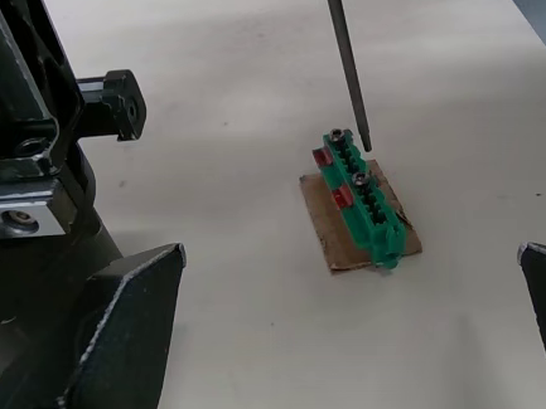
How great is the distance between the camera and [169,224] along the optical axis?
16.3 centimetres

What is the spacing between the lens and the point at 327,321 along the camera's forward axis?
0.13 m

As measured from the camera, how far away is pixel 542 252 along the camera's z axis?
0.09m

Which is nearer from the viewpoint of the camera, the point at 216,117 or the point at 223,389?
the point at 223,389

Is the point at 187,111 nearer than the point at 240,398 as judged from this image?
No

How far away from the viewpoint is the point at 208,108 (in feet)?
0.67

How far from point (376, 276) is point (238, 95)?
0.10 metres

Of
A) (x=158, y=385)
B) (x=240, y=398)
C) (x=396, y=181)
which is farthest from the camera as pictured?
(x=396, y=181)

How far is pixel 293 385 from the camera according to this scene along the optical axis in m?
0.12

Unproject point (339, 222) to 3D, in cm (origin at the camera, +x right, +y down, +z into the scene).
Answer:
(2.1, 0.6, 15.4)

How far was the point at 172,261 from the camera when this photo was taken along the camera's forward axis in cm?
9.5

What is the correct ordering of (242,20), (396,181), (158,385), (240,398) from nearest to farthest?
(158,385)
(240,398)
(396,181)
(242,20)

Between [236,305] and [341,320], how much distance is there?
0.03m

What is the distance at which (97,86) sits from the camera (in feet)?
0.37

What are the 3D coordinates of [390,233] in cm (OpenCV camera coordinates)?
(3.2, 0.8, 13.6)

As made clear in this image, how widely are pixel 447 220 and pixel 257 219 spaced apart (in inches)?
2.34

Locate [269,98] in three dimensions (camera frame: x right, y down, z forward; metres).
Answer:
(-0.001, -0.042, 0.203)

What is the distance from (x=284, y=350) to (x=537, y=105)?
0.14m

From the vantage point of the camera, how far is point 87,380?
61 millimetres

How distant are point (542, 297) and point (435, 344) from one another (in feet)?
0.13

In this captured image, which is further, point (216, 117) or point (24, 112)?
point (216, 117)

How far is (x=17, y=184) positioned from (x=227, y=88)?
128 mm

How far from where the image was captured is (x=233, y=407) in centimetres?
11.8
